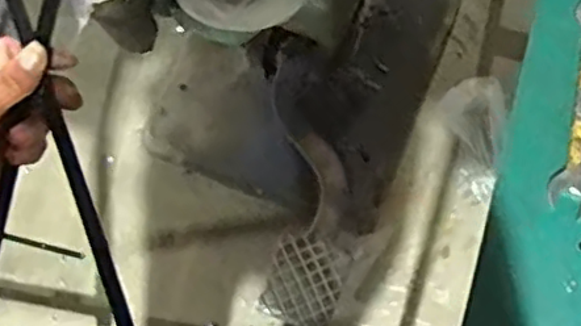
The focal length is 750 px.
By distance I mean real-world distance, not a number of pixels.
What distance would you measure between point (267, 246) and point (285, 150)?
0.196 m

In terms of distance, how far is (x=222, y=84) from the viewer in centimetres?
145.4

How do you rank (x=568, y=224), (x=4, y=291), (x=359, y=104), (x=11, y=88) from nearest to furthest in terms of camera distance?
1. (x=11, y=88)
2. (x=568, y=224)
3. (x=359, y=104)
4. (x=4, y=291)

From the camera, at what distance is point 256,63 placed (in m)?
1.423

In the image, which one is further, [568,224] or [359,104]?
[359,104]

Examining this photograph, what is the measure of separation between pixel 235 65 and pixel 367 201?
1.233ft

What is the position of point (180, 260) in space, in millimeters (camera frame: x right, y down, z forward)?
(-221, 198, 1526)

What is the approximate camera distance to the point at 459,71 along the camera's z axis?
5.080 feet

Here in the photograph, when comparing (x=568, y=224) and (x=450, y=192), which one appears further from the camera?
(x=450, y=192)

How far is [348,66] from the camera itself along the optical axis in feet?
4.407

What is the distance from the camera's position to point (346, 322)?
146.4 cm

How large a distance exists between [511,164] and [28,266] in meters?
1.206

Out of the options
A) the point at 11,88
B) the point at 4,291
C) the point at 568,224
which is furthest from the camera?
the point at 4,291

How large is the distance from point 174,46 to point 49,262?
0.521 m

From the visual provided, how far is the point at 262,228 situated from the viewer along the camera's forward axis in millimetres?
1498

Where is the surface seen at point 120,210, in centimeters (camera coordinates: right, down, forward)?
(-35.3, 9.9, 157.3)

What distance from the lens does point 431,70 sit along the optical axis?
1532 millimetres

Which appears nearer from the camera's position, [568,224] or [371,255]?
[568,224]

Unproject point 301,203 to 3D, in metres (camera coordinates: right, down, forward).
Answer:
(0.022, 0.078, 1.465)

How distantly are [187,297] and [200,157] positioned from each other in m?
0.281

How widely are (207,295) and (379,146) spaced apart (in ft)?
1.485

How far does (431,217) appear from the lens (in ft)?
4.934

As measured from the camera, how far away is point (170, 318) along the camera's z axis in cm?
149.5
